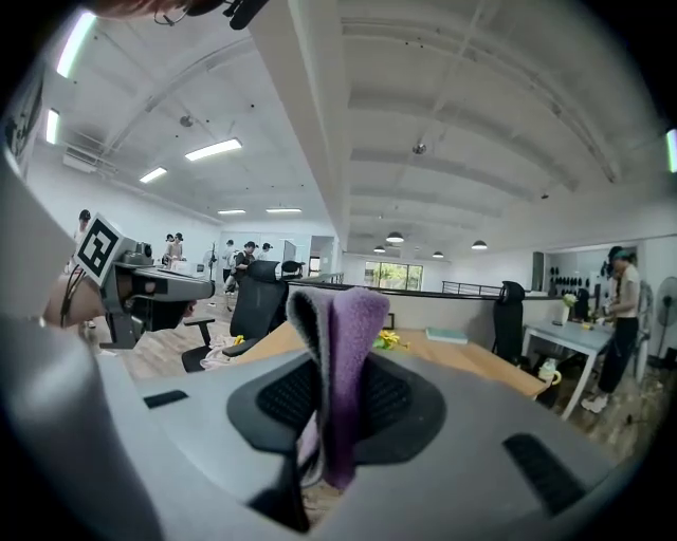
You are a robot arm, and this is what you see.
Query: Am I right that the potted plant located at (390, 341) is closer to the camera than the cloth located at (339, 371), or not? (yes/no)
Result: No
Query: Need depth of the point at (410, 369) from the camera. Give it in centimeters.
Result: Roughly 6.8 centimeters
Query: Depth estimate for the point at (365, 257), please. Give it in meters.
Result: Roughly 6.466 meters
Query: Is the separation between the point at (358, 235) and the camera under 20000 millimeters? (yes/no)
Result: Yes
